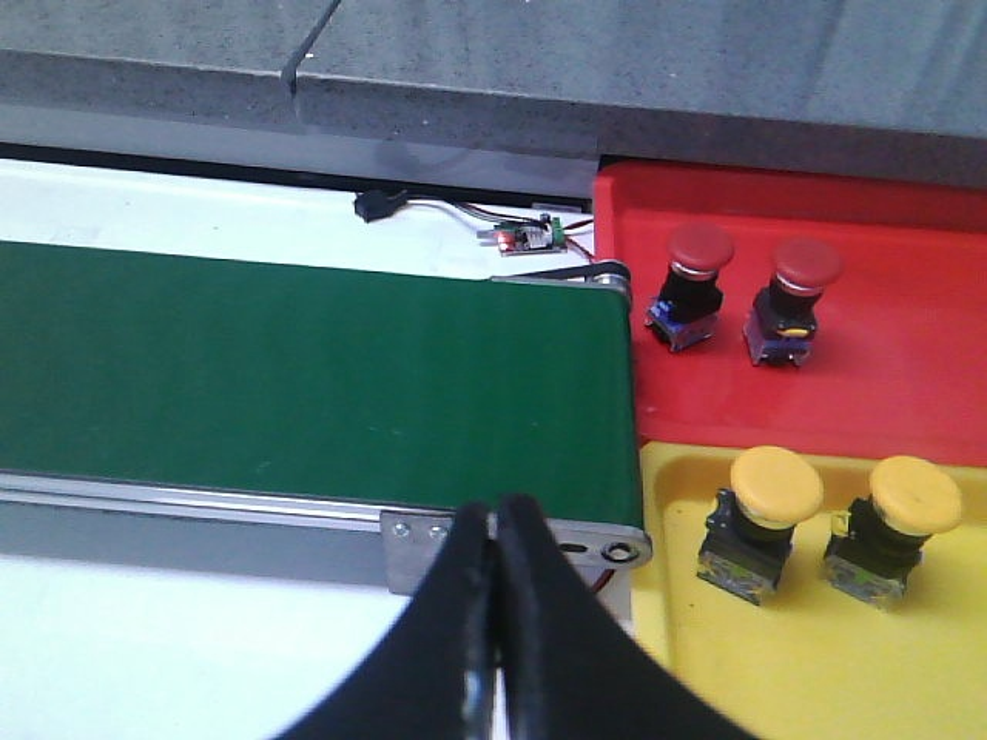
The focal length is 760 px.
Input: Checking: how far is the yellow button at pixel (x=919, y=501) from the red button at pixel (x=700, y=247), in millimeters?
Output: Approx. 172mm
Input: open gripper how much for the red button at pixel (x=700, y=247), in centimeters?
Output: Approx. 3.5cm
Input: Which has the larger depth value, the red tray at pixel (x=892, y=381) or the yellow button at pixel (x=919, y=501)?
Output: The red tray
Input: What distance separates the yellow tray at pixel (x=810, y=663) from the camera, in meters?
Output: Approx. 0.344m
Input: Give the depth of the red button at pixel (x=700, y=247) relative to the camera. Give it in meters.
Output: Approx. 0.426m
